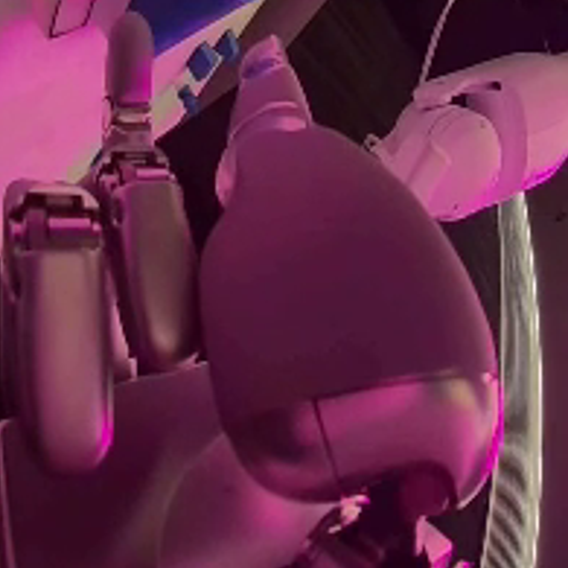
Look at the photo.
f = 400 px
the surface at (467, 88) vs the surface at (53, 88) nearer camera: the surface at (53, 88)
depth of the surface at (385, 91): 185.2 centimeters
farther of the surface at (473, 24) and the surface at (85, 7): the surface at (473, 24)
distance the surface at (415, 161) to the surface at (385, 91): 172.1 centimeters
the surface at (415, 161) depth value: 32.2 centimeters
